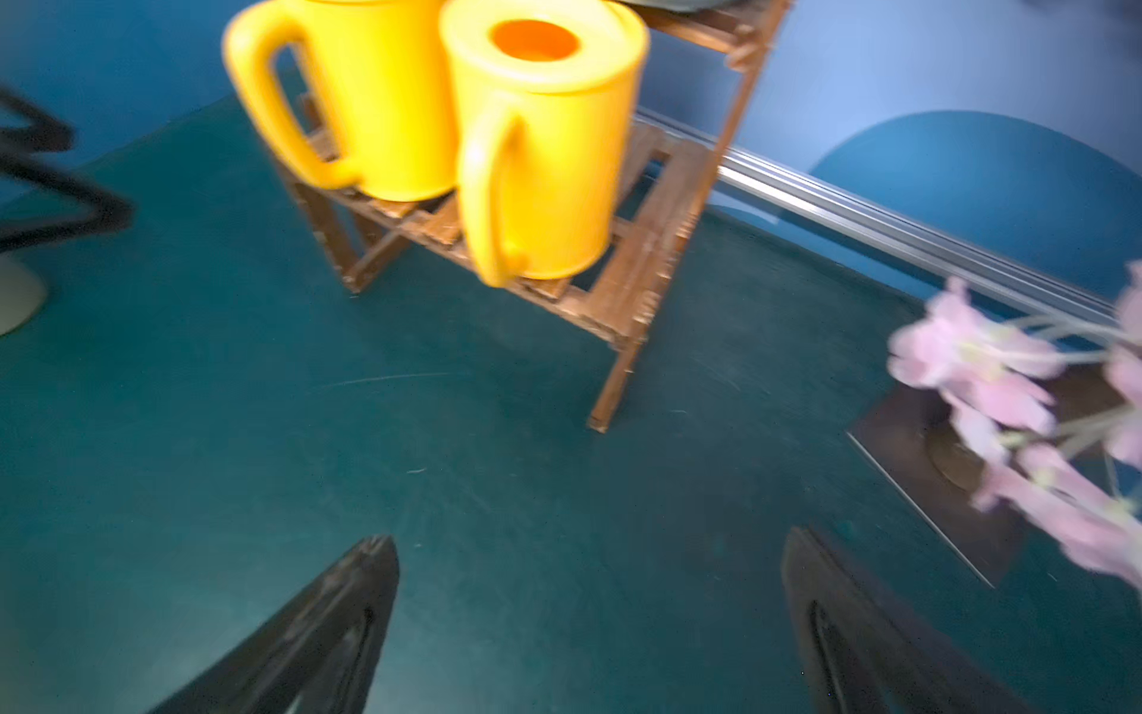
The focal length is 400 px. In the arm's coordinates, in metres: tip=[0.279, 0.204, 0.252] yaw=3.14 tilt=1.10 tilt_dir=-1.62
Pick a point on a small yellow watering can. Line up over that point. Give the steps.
Small yellow watering can: at (557, 144)
Where the gripper would land: (548, 627)
Gap right in the picture: about -0.013 m, after correcting for the viewing angle (in raw pixels, the point is right of the landing spot)
Gap up in the picture: about 0.163 m
Picture right, in the arm's axes = (cos(yaw), sin(yaw)) = (cos(3.14), sin(3.14)) = (-1.000, 0.002)
Picture up, in the arm's axes = (-sin(yaw), cos(yaw)) = (-0.002, -1.000)
Move = gap right * picture right + gap up * picture up = -0.013 * (-1.000, 0.002) + 0.163 * (-0.002, -1.000) = (0.013, -0.163) m
Target = tip + move = (0.279, 0.204) + (0.013, -0.163) = (0.292, 0.041) m
Distance to move = sqrt(0.013^2 + (-0.163)^2) = 0.164 m
Already lined up (within 0.02 m)? 0.164 >= 0.02, so no
